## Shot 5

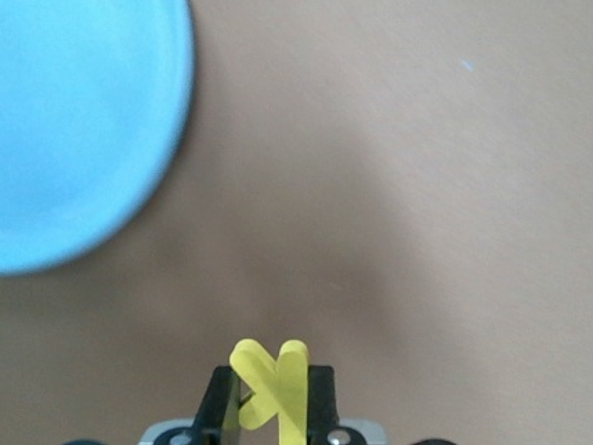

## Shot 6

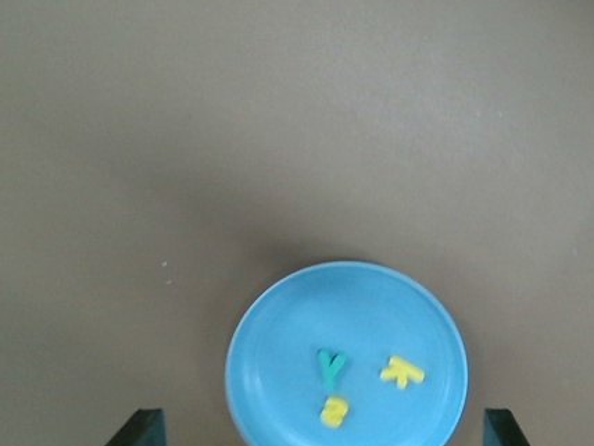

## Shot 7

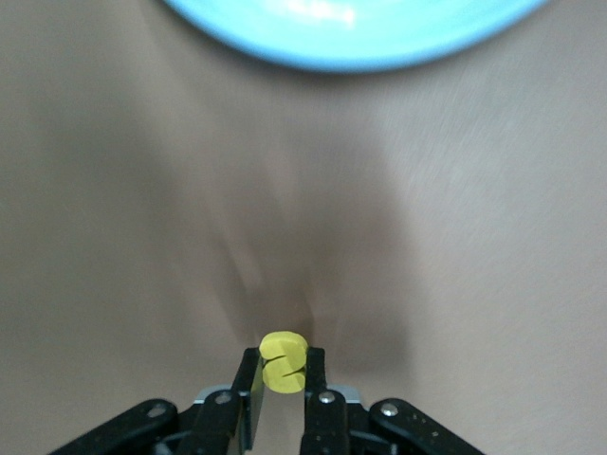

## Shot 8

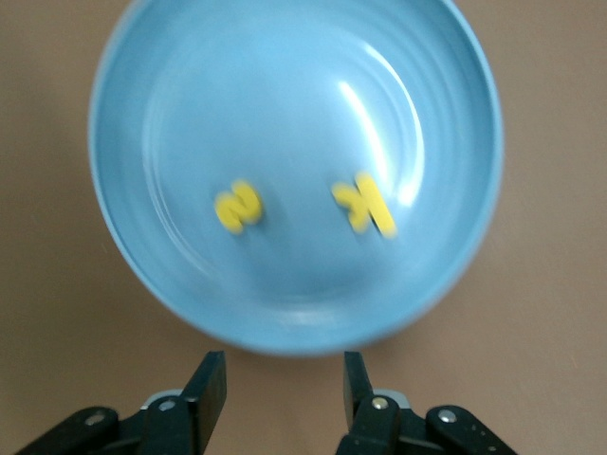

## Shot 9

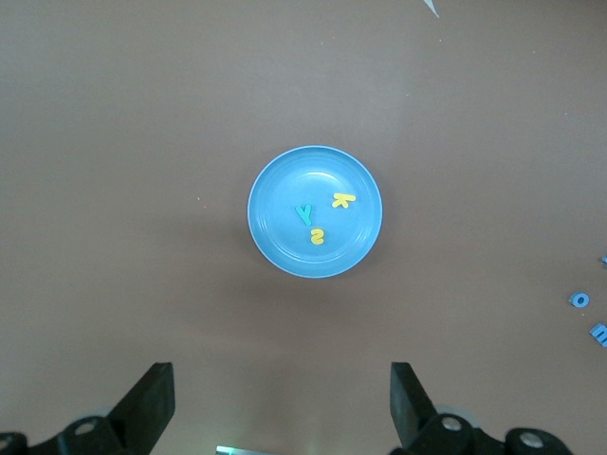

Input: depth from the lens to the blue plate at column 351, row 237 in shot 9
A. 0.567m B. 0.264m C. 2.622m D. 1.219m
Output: A. 0.567m
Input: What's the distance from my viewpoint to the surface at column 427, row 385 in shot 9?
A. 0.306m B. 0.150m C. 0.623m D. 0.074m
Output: C. 0.623m
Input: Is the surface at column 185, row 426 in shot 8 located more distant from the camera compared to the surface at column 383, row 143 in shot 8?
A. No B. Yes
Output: A. No
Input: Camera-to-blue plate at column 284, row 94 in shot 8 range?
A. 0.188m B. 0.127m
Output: A. 0.188m
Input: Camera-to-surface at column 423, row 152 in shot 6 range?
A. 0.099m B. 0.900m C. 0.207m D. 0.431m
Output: D. 0.431m
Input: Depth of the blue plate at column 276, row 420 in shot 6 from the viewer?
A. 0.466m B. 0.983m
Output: A. 0.466m
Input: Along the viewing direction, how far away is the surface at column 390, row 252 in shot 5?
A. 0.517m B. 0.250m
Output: B. 0.250m
